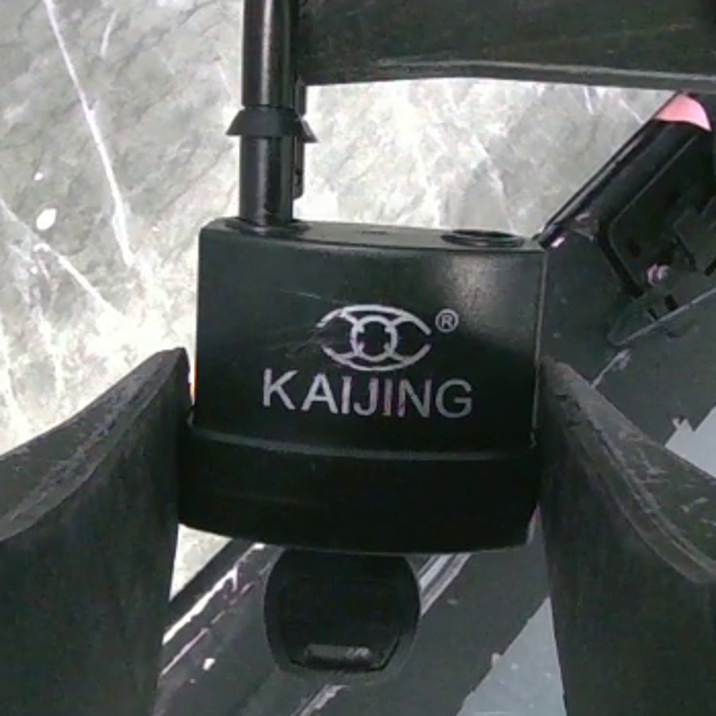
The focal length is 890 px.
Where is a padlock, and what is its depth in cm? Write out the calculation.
Location: (359, 446)
Edges: (233, 217), (540, 248)
Size in the image = √((540 - 233)² + (248 - 217)²) = 309 px
Real size ≈ 4.6 cm
Depth = focal length · real size / size in the image = 890 · 4.6 / 309 = 13.2 cm
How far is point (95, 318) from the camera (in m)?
0.315
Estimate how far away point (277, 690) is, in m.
0.336
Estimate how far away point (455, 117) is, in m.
0.390
